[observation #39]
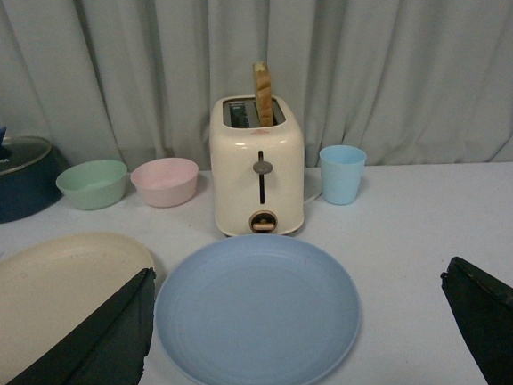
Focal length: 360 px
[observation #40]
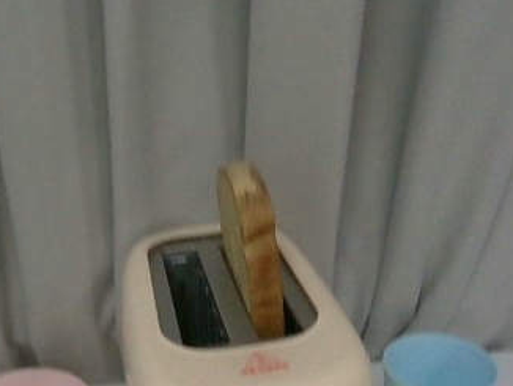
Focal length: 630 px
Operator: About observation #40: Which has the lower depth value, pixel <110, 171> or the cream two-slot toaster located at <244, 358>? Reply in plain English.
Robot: Closer: the cream two-slot toaster located at <244, 358>
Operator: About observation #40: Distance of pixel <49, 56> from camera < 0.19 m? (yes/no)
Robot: No
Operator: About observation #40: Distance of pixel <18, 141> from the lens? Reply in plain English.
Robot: It's 0.414 m away.
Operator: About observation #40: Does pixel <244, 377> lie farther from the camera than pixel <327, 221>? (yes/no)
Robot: No
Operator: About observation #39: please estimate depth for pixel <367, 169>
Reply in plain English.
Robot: That's 0.716 m.
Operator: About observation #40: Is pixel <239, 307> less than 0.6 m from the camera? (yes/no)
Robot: Yes
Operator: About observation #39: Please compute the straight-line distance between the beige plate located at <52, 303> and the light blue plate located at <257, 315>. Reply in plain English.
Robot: Estimated: 0.246 m.
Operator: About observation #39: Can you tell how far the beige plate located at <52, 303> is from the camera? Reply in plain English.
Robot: Roughly 0.424 m from the viewpoint.
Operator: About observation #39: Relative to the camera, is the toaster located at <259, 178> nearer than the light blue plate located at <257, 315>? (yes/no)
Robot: No
